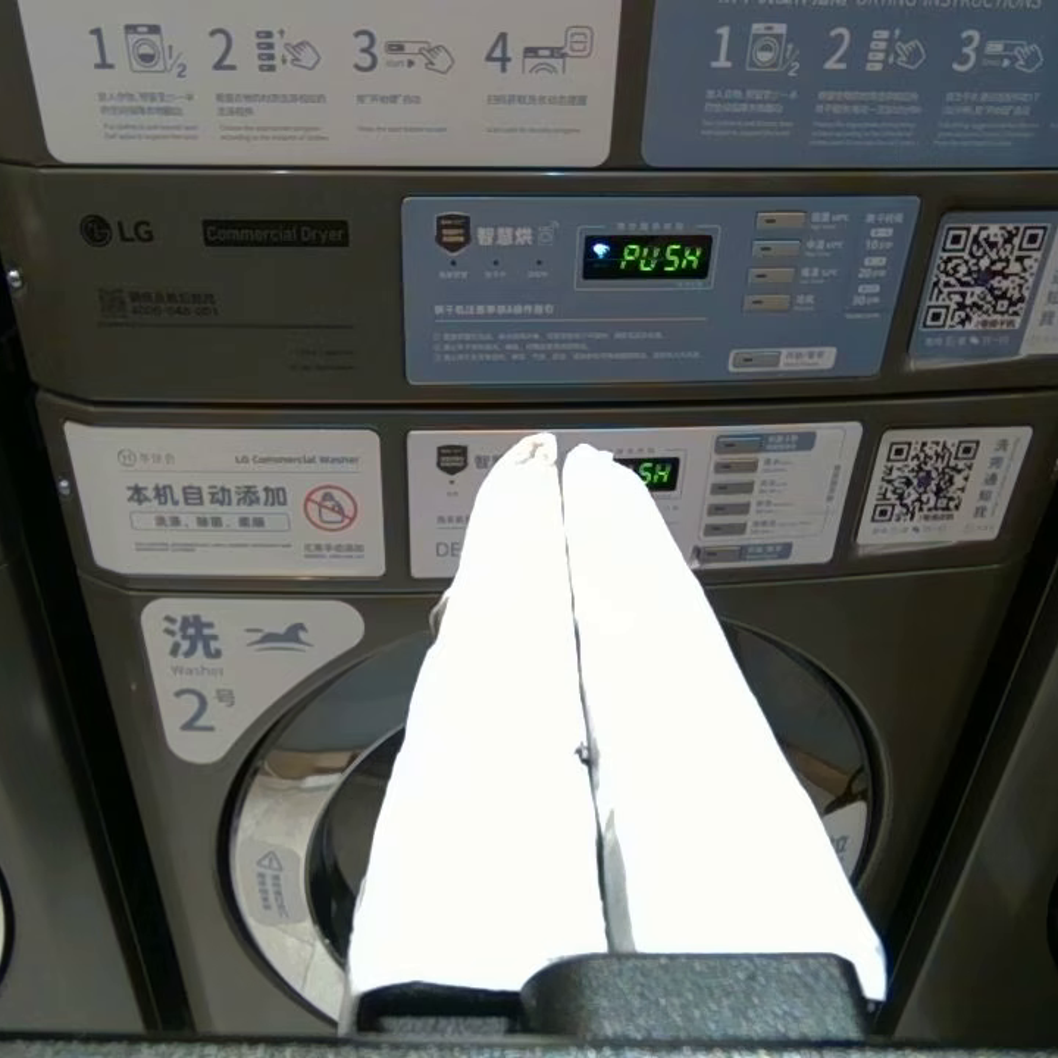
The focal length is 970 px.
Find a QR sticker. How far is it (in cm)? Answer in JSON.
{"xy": [989, 259], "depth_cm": 54.7}
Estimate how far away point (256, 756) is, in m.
0.717
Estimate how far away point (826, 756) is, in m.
0.756
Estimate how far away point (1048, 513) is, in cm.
71.0
